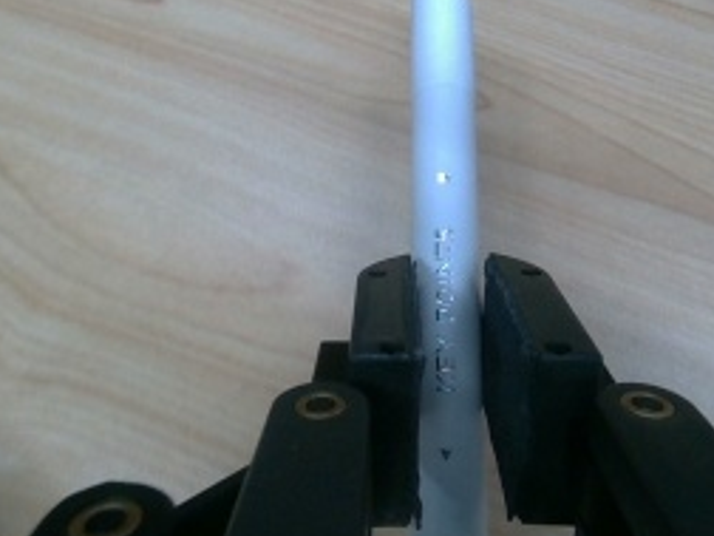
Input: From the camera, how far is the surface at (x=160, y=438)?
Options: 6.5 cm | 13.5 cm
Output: 13.5 cm
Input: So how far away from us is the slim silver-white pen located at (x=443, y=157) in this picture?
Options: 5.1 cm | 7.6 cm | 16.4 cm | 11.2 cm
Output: 11.2 cm
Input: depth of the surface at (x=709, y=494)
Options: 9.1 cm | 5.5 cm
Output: 5.5 cm
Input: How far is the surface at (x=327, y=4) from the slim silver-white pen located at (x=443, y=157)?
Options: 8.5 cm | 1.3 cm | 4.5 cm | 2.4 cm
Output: 8.5 cm
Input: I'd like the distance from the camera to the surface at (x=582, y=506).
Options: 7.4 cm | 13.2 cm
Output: 7.4 cm
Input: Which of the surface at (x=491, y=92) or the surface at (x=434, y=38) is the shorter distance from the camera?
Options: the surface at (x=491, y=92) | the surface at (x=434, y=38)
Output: the surface at (x=434, y=38)
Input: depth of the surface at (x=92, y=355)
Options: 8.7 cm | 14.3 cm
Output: 14.3 cm
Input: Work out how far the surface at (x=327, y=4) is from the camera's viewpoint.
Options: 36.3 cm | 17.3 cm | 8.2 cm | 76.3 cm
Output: 17.3 cm
